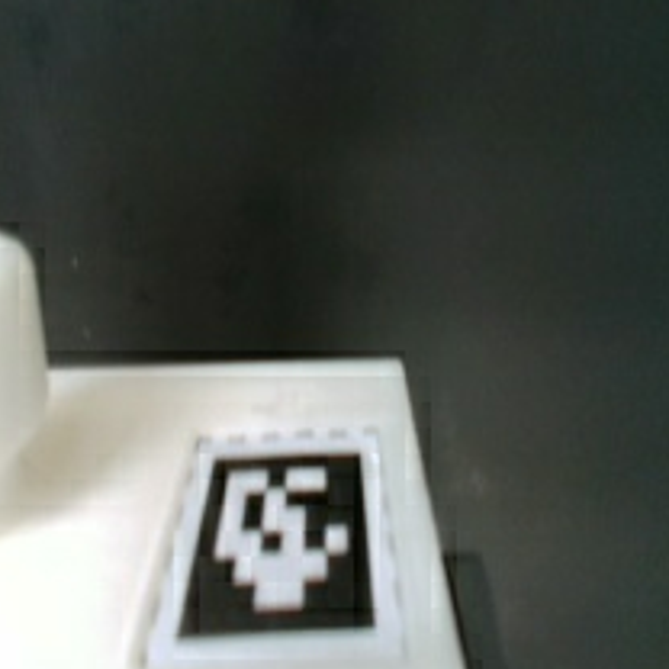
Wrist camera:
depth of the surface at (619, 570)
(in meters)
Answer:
The camera is 0.149 meters from the surface at (619, 570).
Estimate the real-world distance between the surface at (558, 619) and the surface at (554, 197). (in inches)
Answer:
They're about 2.9 inches apart.
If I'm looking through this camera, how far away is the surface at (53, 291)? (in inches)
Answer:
It's about 5.3 inches away.
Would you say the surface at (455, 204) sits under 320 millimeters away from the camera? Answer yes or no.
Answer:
yes
